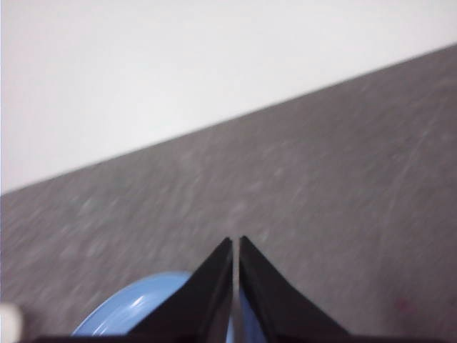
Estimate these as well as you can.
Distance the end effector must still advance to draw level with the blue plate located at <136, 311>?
0.179 m more.
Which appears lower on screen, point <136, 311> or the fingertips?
Point <136, 311> is lower in the photo.
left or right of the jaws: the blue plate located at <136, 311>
Left, that's it.
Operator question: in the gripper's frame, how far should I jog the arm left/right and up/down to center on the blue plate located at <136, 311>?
Move the gripper 0.111 m left and 0.209 m down.
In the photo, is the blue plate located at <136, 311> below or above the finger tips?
In the photo, the blue plate located at <136, 311> is below the finger tips.
